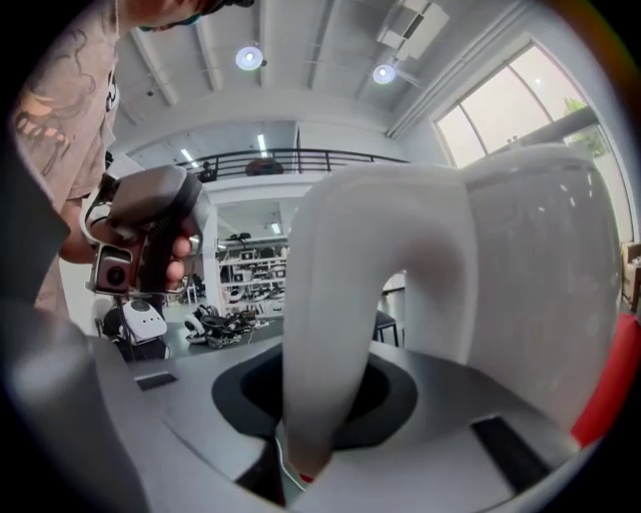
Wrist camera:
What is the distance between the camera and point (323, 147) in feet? 9.6
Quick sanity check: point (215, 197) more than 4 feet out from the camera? Yep
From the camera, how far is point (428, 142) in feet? 8.2
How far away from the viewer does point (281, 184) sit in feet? 8.6
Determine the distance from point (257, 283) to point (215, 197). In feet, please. 5.9
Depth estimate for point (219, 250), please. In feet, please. 8.6
